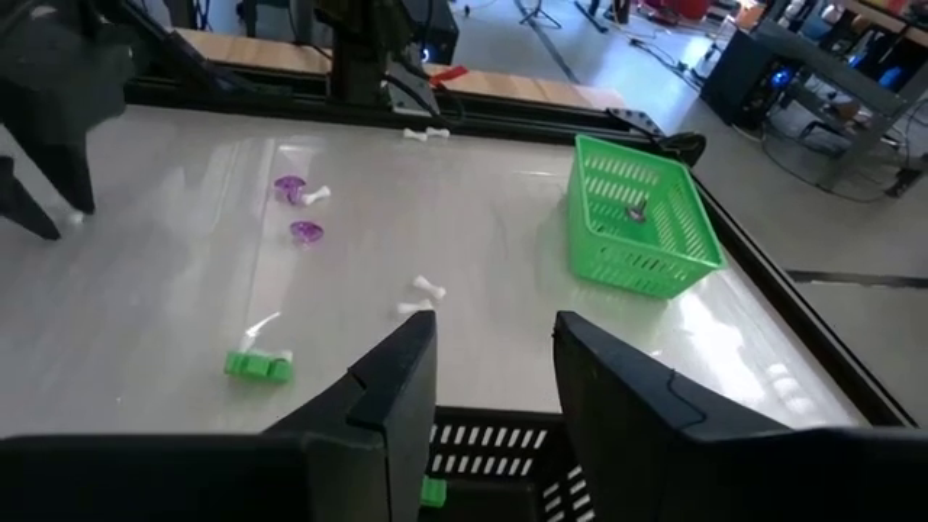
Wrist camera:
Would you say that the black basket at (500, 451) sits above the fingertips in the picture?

No.

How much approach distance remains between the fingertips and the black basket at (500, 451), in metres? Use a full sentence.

Measured along the approach axis, the fingertips are short of the black basket at (500, 451) by 0.09 m.

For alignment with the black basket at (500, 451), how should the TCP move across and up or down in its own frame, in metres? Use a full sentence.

To center the black basket at (500, 451) on the tool axis, the gripper moves 0.01 m right and 0.12 m down.

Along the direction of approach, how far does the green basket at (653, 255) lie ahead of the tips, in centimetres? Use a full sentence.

To be level with the green basket at (653, 255), the gripper must still advance 24 cm.

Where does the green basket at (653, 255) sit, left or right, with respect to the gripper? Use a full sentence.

The side of the gripper that the green basket at (653, 255) is on is the right.

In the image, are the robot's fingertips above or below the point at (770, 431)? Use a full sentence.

In the image, the robot's fingertips are above the point at (770, 431).

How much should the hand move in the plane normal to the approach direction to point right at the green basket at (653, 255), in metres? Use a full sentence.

In the tool frame, pointing the fingers straight at the green basket at (653, 255) calls for a shift of 0.13 m right and 0.07 m down.

